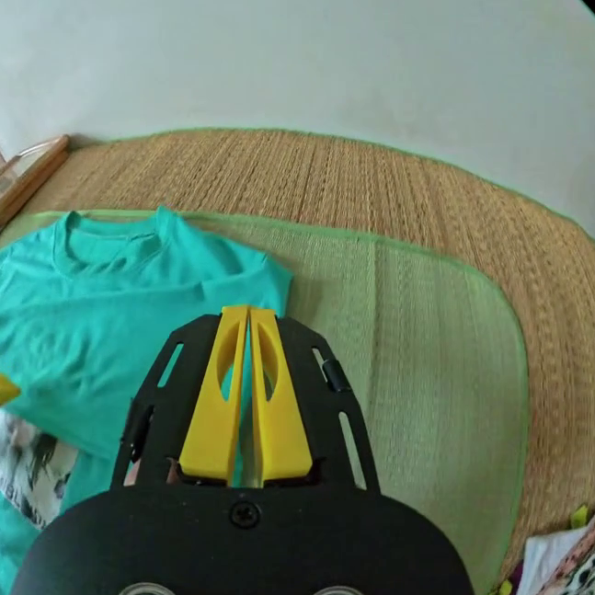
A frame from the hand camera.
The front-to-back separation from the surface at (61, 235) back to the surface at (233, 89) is 10.8 centimeters.
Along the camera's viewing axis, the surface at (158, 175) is 43.2 centimeters out.
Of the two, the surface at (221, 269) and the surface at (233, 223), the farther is the surface at (233, 223).
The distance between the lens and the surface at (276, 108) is 47.4 centimeters.
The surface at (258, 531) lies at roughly 3.8 centimeters from the camera.
